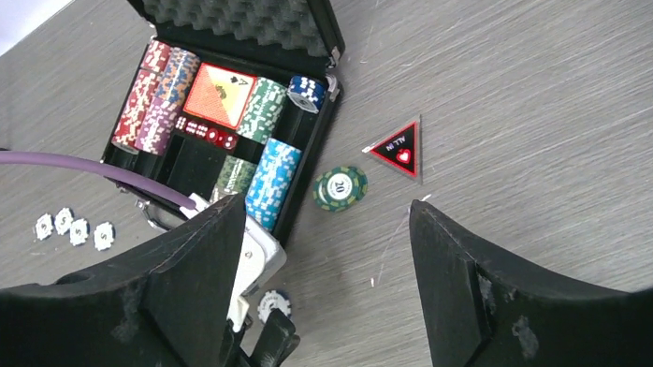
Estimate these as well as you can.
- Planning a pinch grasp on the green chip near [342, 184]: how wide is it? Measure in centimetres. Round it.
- Probably around 4 centimeters.
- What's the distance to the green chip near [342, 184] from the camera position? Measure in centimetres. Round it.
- Around 40 centimeters.
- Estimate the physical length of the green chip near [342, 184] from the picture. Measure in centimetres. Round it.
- I'd guess 6 centimeters.
